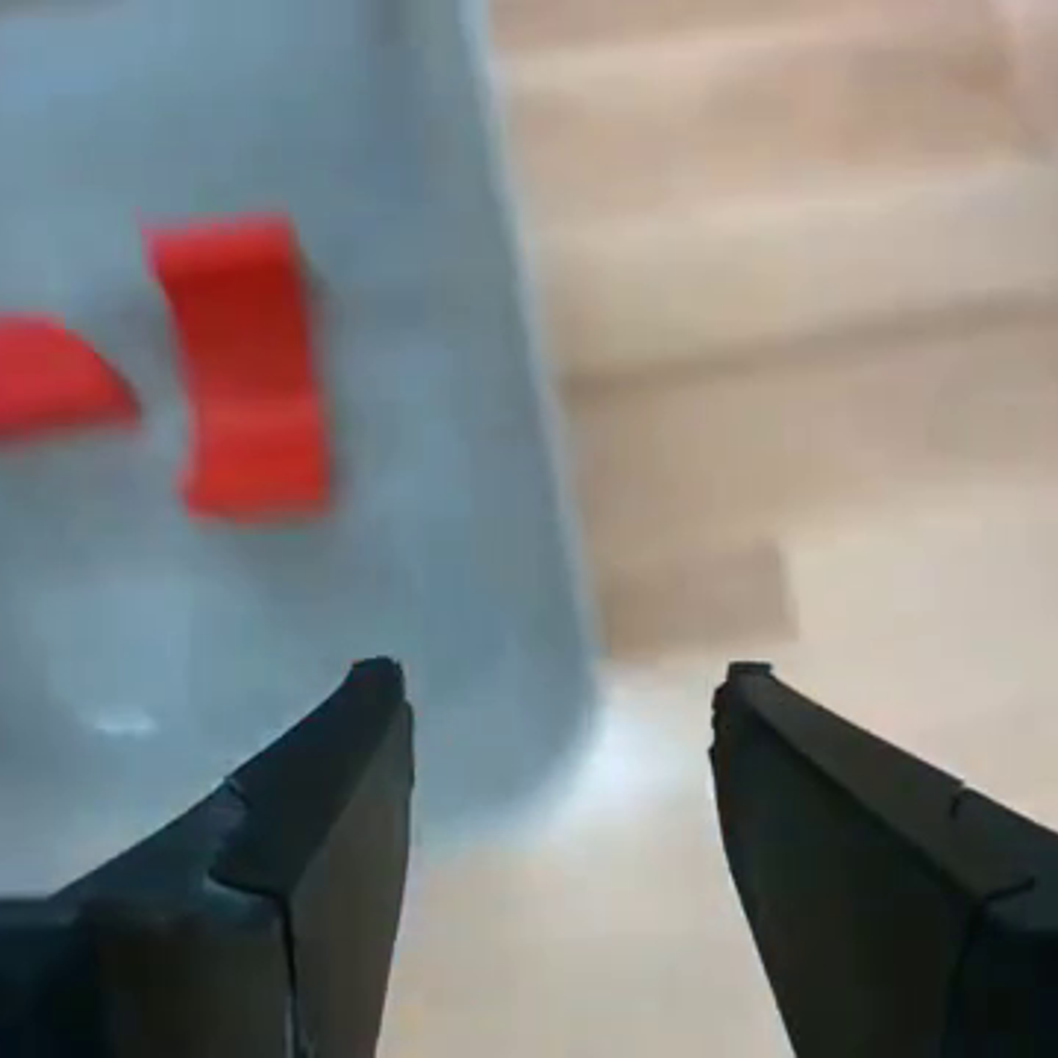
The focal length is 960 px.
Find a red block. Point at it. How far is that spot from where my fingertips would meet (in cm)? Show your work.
Where the fingertips would meet: at (566, 704), depth: about 11.0 cm
Red block: at (224, 265), depth: about 19.6 cm
Ahead = object depth - fingertip depth = 19.6 - 11.0 = 8.6 cm
Right of the fingertips: about -6.2 cm
Down from the fingertips: about -7.5 cm
Distance = sqrt(ahead^2 + right^2 + down^2) = sqrt(8.6^2 + (-6.2)^2 + (-7.5)^2) = 13.0 cm
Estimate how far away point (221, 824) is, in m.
0.07
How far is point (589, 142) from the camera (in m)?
0.24
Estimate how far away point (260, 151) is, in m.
0.23
